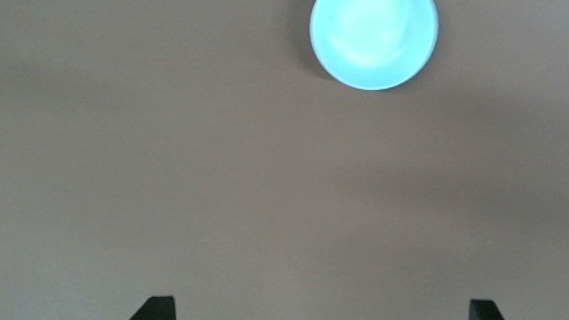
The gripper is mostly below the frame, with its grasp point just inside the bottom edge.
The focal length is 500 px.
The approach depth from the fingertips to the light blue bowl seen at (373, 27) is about 36.5 cm.
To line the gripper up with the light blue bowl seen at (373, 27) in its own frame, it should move 2.7 cm to the right and 12.3 cm up.
